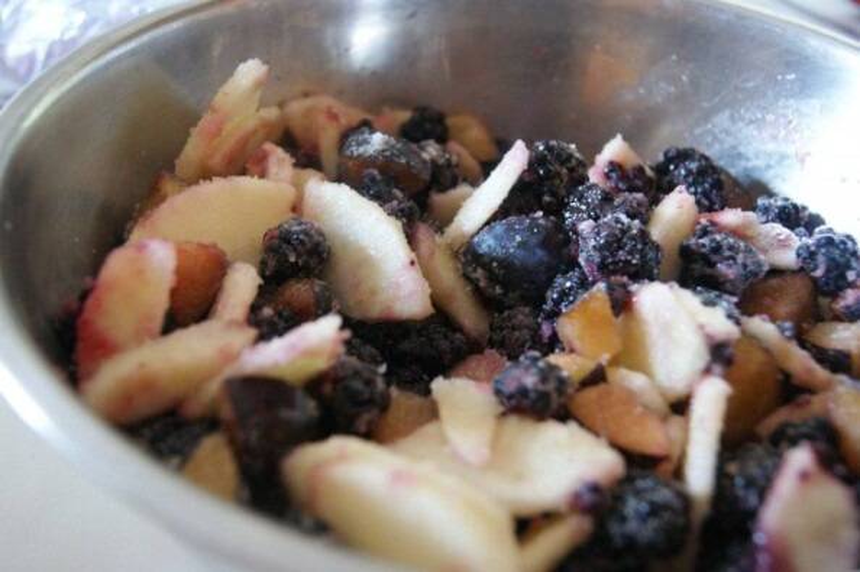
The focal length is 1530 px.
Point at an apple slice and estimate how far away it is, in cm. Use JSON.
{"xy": [524, 462], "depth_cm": 36.4}
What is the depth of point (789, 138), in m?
0.505
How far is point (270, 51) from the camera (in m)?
0.497
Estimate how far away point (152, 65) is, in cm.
45.8
